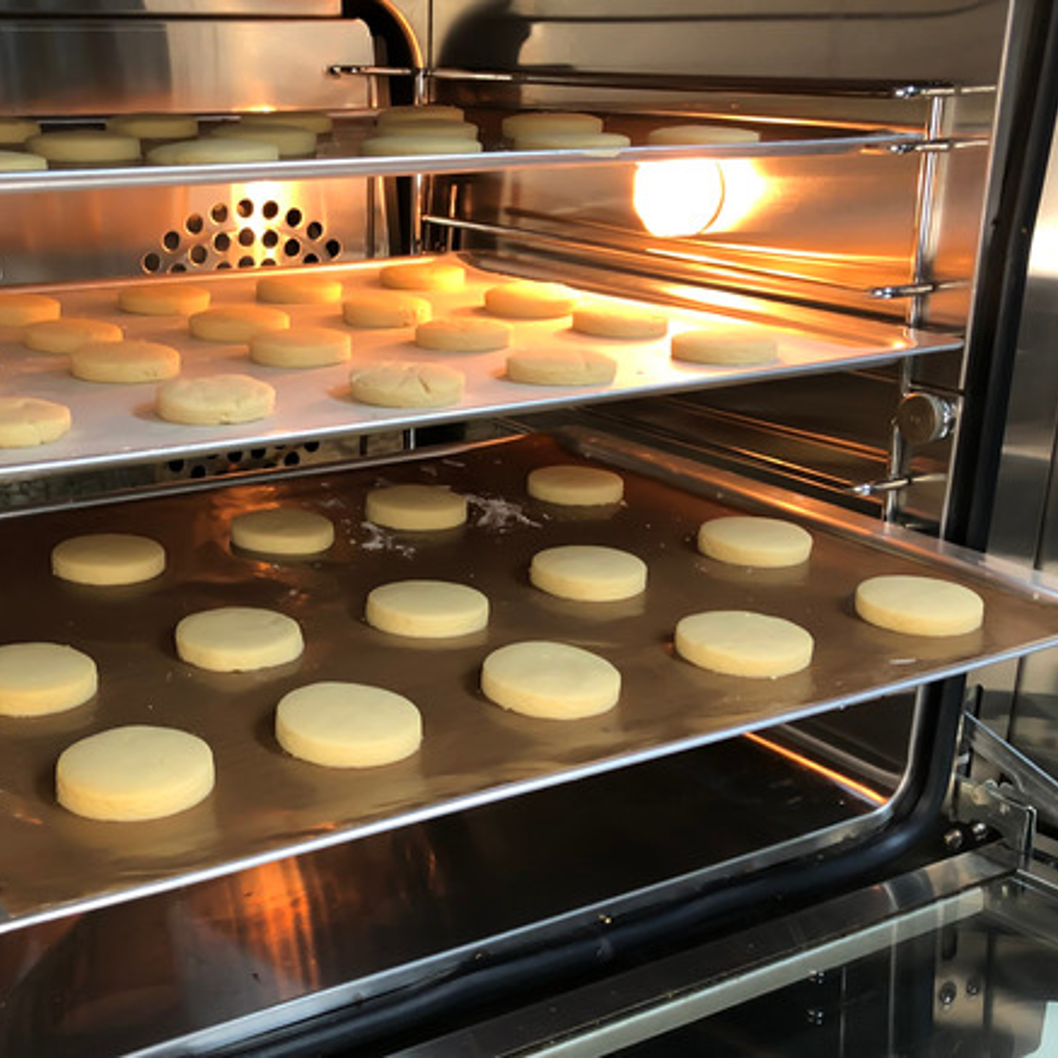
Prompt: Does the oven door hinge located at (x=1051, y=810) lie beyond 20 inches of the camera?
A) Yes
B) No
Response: A

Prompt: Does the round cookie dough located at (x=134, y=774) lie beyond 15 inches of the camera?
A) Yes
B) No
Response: A

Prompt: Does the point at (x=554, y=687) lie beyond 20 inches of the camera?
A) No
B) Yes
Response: B

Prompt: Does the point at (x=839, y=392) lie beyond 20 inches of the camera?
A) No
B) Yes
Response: B

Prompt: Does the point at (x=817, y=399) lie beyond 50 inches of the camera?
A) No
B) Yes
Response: A

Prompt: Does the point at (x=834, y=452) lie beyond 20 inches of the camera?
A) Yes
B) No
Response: A

